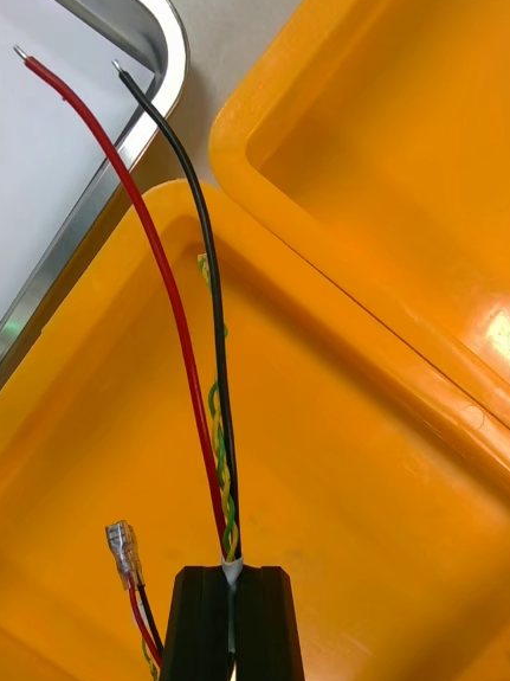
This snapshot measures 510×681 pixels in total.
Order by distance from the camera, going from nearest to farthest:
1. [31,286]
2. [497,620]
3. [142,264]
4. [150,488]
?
[142,264] → [31,286] → [150,488] → [497,620]

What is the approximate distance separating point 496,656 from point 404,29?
37.1cm

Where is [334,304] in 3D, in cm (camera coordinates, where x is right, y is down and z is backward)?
(3.3, -1.5, -20.0)

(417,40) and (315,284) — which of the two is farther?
(417,40)

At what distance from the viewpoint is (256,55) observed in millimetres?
250

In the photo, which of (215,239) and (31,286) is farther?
(31,286)

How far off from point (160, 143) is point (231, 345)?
0.116 m

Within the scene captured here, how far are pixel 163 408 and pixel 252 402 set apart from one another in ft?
0.169

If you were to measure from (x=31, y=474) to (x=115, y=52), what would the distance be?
0.240m

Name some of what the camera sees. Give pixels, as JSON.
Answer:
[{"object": "cable", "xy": [223, 495]}, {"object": "metal terminal", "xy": [121, 548]}]

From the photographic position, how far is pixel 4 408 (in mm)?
196

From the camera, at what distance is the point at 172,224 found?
0.632 ft

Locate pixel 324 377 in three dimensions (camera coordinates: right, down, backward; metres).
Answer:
(0.040, 0.021, -0.271)

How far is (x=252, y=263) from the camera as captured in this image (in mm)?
197

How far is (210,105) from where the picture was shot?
0.252m

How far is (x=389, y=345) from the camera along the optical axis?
0.668ft

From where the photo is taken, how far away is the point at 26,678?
27.1 cm

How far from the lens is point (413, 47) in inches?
9.89
